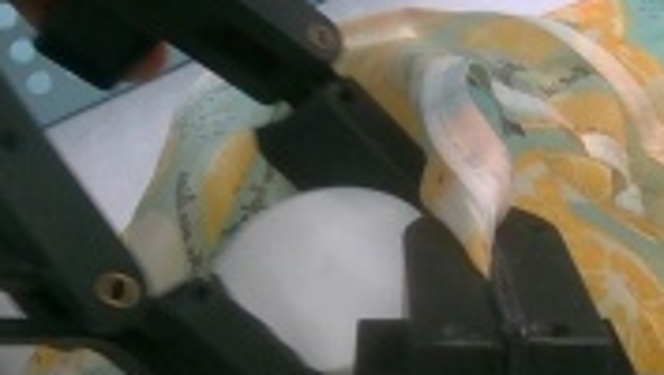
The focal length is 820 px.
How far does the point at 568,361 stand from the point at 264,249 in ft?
0.218

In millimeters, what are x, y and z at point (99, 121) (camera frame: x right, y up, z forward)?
(-90, 25, 330)

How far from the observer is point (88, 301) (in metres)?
0.107

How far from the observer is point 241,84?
0.495 feet

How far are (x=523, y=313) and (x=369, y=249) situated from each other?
0.049m

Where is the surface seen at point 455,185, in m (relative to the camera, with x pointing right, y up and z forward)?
(0.019, 0.000, 0.124)

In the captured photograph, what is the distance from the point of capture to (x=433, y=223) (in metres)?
0.120

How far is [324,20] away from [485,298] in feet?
0.218

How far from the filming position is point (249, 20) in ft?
0.429

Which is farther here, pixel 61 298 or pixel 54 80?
pixel 54 80

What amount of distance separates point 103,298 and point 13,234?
0.046ft

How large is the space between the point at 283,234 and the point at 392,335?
0.163 feet

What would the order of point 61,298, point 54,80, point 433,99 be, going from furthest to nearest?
point 54,80 > point 433,99 > point 61,298

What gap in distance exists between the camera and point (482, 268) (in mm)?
98

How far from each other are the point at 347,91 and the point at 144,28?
1.51 inches

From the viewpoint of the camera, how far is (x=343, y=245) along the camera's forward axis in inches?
5.17

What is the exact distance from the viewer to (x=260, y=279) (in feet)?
0.427

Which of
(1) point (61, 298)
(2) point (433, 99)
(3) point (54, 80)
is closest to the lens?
(1) point (61, 298)

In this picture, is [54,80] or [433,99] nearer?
[433,99]

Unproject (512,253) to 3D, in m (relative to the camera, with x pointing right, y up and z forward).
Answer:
(0.022, -0.008, 0.099)

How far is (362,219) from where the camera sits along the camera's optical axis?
13.6 cm

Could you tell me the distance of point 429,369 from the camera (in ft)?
0.257
